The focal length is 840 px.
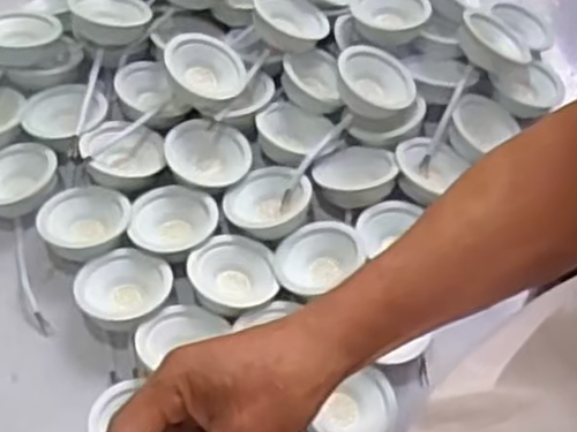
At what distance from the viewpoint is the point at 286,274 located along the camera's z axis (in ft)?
2.158

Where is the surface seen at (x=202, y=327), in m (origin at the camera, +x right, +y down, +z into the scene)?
(-0.065, 0.084, 0.638)

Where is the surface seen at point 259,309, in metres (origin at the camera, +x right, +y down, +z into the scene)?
(-0.022, 0.070, 0.637)

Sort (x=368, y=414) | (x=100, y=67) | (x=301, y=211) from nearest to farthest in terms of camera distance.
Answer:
(x=368, y=414)
(x=301, y=211)
(x=100, y=67)

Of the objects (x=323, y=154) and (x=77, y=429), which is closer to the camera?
(x=77, y=429)

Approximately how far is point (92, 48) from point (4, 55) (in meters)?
0.075

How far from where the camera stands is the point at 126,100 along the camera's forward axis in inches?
29.40

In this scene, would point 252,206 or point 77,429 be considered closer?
point 77,429

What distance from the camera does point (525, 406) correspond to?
33.3 cm

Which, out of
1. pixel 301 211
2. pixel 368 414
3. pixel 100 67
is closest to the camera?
pixel 368 414

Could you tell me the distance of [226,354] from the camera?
0.411 meters

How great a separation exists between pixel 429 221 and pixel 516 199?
0.149 feet

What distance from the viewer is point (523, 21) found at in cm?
81.1

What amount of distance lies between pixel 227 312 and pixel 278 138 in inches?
6.80

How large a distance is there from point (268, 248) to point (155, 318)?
0.343 ft

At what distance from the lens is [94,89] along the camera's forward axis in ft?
2.450

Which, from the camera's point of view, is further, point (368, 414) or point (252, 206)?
point (252, 206)

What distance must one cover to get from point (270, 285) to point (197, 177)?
11.4cm

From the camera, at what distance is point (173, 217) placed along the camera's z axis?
0.690 m

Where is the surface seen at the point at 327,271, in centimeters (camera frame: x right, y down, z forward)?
(3.0, 4.3, 65.6)

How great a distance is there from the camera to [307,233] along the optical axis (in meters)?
0.674

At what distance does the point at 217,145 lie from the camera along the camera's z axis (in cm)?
71.5

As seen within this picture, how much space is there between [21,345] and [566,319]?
1.472 feet
